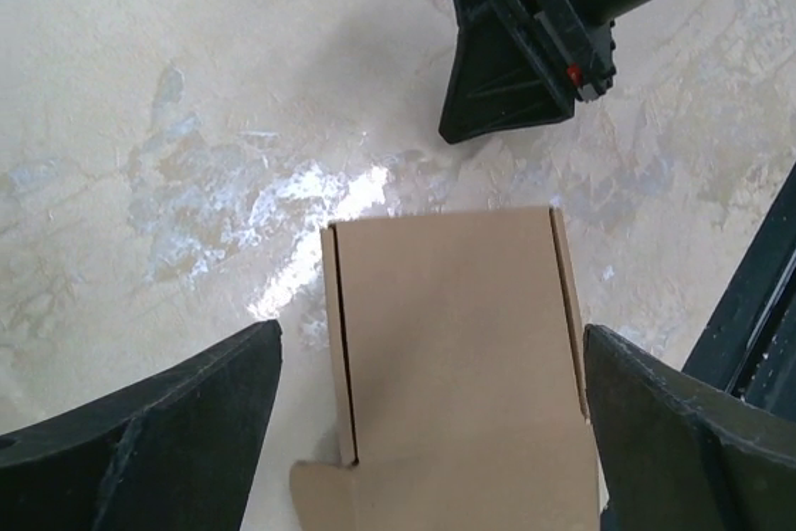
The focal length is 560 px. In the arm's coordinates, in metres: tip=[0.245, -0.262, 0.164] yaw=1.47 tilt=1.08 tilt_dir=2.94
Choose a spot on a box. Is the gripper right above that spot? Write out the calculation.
Box: at (466, 479)
Going straight down, the gripper lands at: (396, 348)
Error right in the image ~ 0.033 m
Error up in the image ~ -0.055 m
Image right, in the arm's axes = (cos(yaw), sin(yaw)) = (cos(1.47), sin(1.47)) = (0.101, 0.995)
Image up, in the arm's axes = (-sin(yaw), cos(yaw)) = (-0.995, 0.101)
Move = error right * image right + error up * image up = 0.033 * (0.101, 0.995) + (-0.055) * (-0.995, 0.101) = (0.058, 0.027) m
Goal = tip + move = (0.245, -0.262) + (0.058, 0.027) = (0.303, -0.235) m
Length of the move = sqrt(0.058**2 + 0.027**2) = 0.064 m
Lined up (within 0.02 m)? 0.064 >= 0.02, so no
